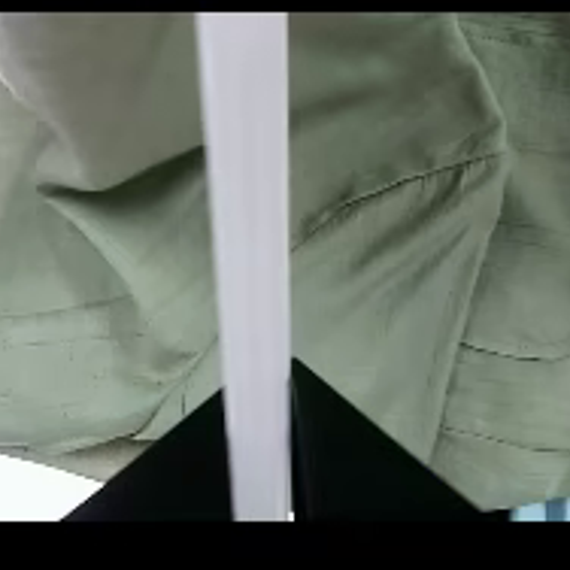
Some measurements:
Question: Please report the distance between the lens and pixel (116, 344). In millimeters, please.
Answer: 268

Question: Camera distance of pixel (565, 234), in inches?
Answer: 12.0

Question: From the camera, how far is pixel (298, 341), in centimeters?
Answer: 28.1

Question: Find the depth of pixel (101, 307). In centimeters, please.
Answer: 27.1

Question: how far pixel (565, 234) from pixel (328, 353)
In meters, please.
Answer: 0.112

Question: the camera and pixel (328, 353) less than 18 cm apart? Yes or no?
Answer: No

